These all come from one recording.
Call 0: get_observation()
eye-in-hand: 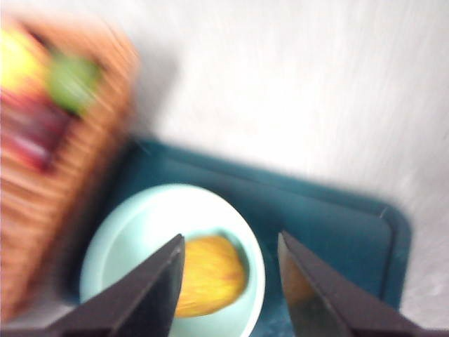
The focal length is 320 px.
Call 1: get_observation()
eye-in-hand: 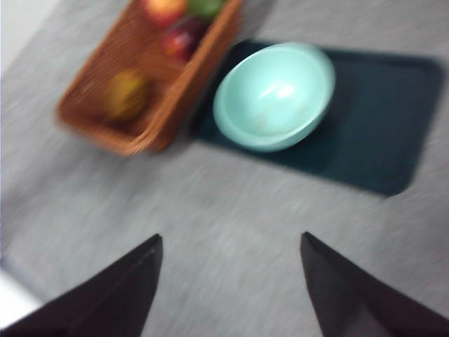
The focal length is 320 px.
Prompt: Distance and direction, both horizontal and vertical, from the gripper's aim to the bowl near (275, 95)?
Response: Right: 56 millimeters; up: 14 millimeters.

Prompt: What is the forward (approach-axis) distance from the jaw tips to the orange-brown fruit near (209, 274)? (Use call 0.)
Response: 72 millimeters.

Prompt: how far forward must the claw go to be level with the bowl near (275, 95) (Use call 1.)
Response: 295 millimeters.

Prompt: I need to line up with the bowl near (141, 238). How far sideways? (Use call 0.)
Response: Left: 71 millimeters.

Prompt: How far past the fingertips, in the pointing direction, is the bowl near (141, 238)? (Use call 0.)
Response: 109 millimeters.

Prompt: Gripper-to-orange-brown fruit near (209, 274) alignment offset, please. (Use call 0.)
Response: Left: 15 millimeters; down: 74 millimeters.

